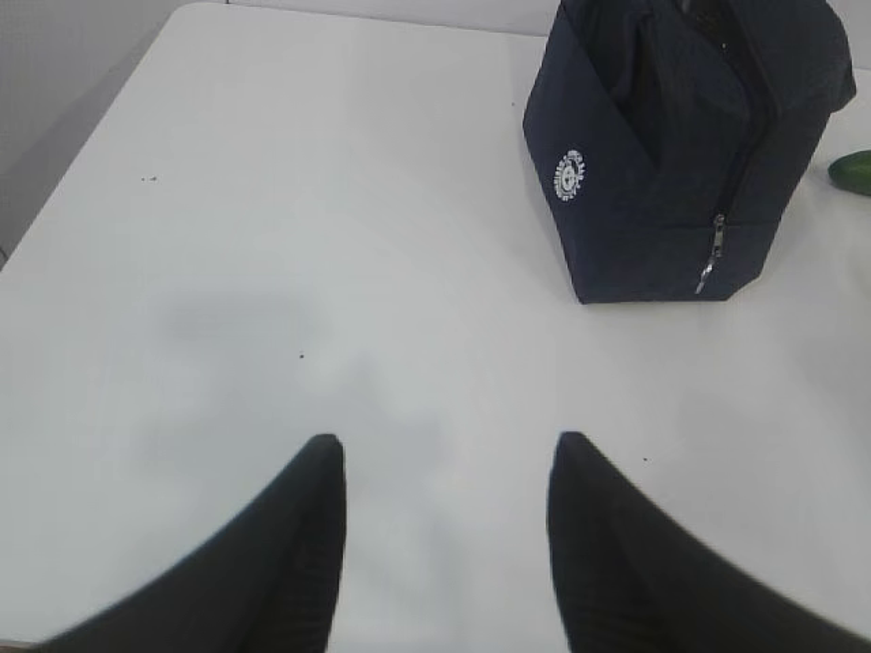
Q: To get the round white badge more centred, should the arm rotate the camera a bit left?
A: no
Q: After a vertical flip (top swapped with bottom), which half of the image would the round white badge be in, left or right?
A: right
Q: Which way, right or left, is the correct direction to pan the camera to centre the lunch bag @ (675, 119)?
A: right
